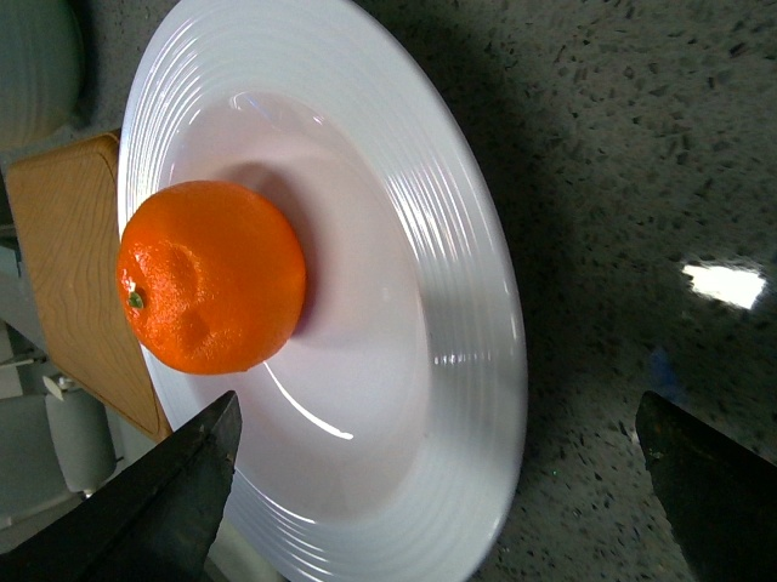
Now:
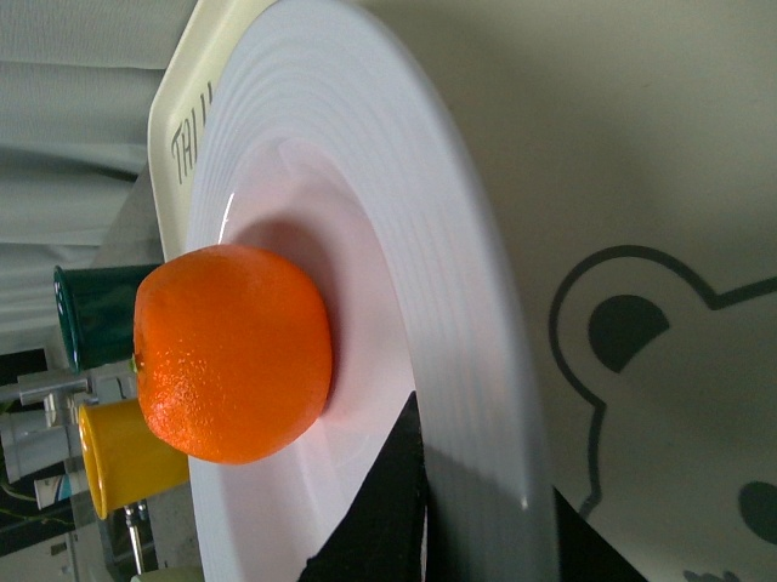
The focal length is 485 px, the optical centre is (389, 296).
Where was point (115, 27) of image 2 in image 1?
out of view
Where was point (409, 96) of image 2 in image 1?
moved
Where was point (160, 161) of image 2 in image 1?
out of view
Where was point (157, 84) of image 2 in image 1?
out of view
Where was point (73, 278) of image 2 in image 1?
out of view
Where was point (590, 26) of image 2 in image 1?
out of view
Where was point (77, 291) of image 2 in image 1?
out of view
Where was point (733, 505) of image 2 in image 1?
out of view
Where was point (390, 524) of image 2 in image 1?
on the gripper
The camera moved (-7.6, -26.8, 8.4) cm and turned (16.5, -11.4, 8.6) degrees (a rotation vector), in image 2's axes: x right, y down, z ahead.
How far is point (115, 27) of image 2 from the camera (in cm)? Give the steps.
In image 1: out of view, so can't triangulate
Estimated depth ≈ 20.7 cm
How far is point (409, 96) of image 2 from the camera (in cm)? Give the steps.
In image 1: it moved, so can't triangulate
Estimated depth ≈ 7.0 cm
